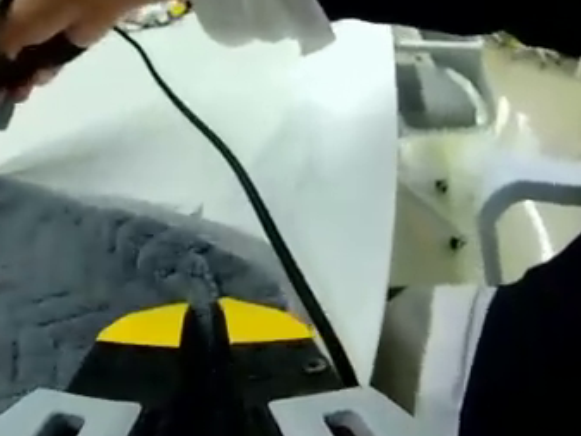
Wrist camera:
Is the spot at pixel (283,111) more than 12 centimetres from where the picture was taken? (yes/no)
yes

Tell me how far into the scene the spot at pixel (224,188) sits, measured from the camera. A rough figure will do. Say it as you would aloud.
twenty centimetres

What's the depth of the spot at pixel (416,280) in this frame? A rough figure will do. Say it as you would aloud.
one hundred five centimetres

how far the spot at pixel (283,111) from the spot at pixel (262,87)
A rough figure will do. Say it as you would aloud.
seven centimetres

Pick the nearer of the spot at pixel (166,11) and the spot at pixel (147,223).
the spot at pixel (147,223)

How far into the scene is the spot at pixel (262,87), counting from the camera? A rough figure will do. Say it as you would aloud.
thirty-four centimetres

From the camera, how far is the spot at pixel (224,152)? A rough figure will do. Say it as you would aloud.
twenty-three centimetres

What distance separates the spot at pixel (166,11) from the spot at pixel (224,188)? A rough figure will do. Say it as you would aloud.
one hundred centimetres

